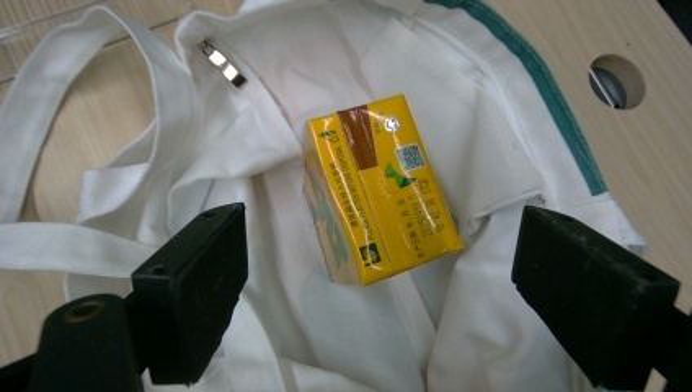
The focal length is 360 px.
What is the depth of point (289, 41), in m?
0.23
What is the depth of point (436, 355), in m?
0.20
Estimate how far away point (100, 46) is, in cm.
22.4
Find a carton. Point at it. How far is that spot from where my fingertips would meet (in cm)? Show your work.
Where the fingertips would meet: at (373, 223), depth ≈ 11.2 cm
Carton: at (376, 188), depth ≈ 12.7 cm
Forward = object depth - fingertip depth = 12.7 - 11.2 = 1.5 cm
Right of the fingertips ≈ 0.2 cm
Down from the fingertips ≈ -1.1 cm
Distance = sqrt(forward^2 + right^2 + down^2) = sqrt(1.5^2 + 0.2^2 + (-1.1)^2) = 1.9 cm
